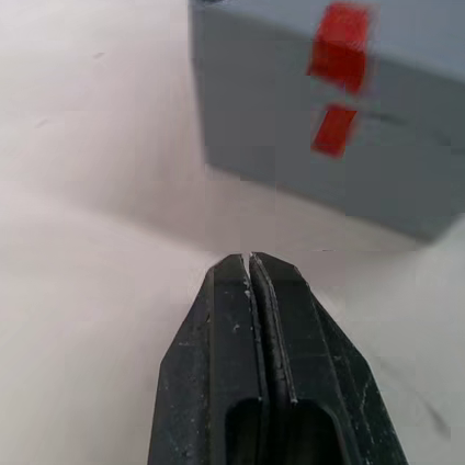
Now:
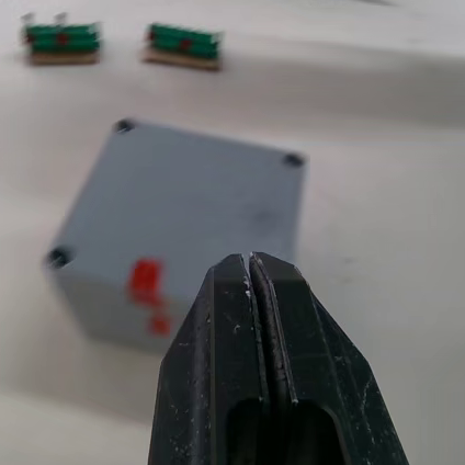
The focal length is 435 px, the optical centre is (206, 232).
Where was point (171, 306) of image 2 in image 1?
[374, 80]
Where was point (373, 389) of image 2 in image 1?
on the gripper
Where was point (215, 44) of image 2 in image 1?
out of view
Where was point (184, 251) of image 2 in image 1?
[411, 0]
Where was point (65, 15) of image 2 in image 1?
out of view
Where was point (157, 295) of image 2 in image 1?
[365, 54]
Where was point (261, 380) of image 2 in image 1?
on the gripper
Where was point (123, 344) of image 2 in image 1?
[260, 177]
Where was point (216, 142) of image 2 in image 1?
out of view
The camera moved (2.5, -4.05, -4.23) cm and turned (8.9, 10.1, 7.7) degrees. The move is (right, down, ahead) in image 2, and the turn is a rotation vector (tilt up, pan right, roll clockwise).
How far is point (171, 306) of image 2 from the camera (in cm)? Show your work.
Match in image 1: (374, 80)
Lens distortion: small
Corrected for the turn = (374, 80) rotated by (-8.9, -10.1, -7.7) degrees = (270, 143)
Parallax in y = 143 - 306 = -163 px
Pixels from centre = 143 - 232 = -89 px
Depth = (focal length × move down - pixels from centre × move ahead) / parallax = (435 × (-4.05) - (-89) × (-4.23)) / (-163) = (-1761.75 - 376.47) / (-163) = -2138.22 / (-163) = 13.1 cm
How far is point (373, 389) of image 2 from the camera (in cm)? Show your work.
Match in image 1: it moves with the camera, so can't triangulate
Estimated depth ≈ 6.1 cm
